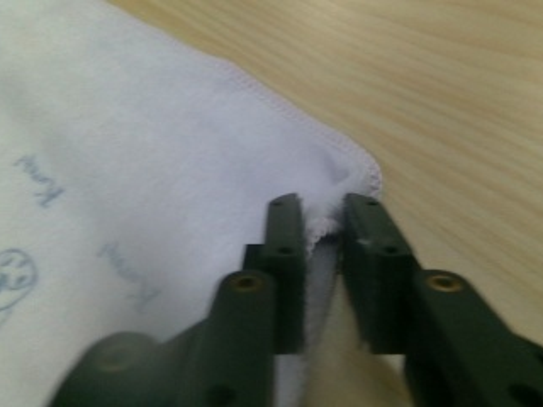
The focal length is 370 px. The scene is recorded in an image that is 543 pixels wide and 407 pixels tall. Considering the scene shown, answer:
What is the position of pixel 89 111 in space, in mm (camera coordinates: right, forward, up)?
(-67, 139, 34)

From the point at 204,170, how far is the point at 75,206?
40 millimetres

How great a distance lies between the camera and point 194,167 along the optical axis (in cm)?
11.7

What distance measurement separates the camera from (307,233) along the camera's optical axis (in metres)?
0.094

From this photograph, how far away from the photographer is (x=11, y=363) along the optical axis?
0.307 feet

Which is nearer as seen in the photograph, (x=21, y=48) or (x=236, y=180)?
(x=236, y=180)

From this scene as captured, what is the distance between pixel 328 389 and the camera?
0.096m

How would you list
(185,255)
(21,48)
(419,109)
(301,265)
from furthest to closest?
(21,48), (419,109), (185,255), (301,265)

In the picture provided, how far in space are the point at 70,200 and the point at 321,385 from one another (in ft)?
0.297

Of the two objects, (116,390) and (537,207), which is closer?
(116,390)

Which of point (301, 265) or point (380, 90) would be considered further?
point (380, 90)

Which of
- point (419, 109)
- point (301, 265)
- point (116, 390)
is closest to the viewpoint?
point (116, 390)

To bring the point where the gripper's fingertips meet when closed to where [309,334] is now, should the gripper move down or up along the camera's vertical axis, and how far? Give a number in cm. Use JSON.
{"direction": "down", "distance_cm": 2.5}

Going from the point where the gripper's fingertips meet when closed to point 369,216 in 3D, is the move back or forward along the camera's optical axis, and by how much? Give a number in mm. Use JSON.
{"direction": "back", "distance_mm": 27}

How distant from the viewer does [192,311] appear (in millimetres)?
92

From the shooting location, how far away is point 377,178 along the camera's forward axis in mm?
116

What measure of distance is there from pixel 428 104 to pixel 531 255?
62 mm

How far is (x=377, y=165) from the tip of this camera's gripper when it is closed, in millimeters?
30

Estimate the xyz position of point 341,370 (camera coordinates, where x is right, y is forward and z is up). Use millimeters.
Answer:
(19, 99, -45)

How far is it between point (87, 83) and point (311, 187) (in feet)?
0.344

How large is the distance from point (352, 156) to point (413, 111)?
41 millimetres

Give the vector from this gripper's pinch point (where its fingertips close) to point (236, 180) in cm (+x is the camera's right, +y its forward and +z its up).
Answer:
(-2.5, -0.1, 1.3)

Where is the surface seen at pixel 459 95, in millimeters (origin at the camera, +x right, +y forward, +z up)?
(70, 133, 40)

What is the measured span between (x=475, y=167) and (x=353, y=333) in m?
0.071

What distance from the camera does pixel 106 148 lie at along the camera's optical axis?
4.99 inches

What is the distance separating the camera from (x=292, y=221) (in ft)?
0.280

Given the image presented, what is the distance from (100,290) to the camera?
99mm
